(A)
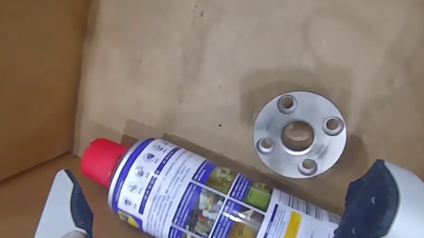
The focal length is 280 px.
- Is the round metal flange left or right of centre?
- right
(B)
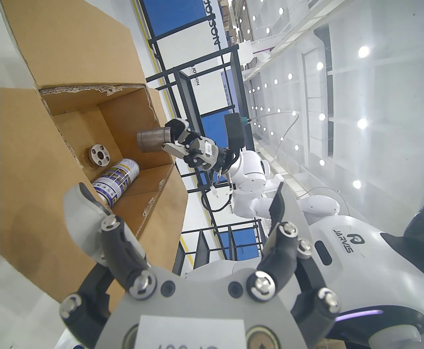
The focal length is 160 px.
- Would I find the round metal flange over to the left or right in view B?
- left
